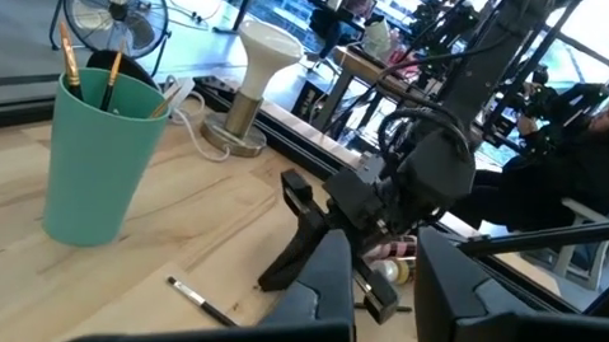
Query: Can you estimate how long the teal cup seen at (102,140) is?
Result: 135 millimetres.
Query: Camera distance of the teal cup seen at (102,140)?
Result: 288 millimetres.
